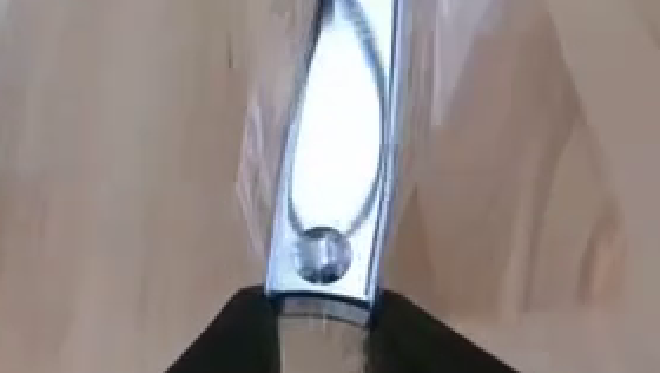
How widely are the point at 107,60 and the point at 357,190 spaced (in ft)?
0.545

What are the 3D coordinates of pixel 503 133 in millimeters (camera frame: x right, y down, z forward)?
(46, -14, 210)

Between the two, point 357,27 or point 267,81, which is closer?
point 357,27

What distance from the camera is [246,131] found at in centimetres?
22.3

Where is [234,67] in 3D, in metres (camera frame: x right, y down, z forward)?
(-0.031, -0.037, 0.239)

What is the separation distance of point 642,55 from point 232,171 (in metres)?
0.118

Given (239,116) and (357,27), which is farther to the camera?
(239,116)

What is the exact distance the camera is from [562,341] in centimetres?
17.5

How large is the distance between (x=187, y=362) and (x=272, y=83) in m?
0.160

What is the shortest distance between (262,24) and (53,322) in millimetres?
116

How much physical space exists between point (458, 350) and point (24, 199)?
0.172m

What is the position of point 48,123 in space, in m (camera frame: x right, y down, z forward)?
(-0.091, -0.020, 0.237)

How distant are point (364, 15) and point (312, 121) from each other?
0.019 m

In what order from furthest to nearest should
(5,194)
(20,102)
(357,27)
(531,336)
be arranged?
1. (20,102)
2. (5,194)
3. (531,336)
4. (357,27)

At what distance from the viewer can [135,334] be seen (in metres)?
0.189

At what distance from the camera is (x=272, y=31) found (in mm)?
246

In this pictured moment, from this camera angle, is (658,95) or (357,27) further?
(658,95)

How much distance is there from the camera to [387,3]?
12.1 centimetres

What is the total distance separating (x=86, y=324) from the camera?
0.193 m

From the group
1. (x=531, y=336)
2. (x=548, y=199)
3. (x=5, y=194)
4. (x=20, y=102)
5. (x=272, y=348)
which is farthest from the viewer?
(x=20, y=102)

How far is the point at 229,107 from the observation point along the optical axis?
9.06 inches

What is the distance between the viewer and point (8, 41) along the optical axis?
26.5cm

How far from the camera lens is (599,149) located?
0.203 meters
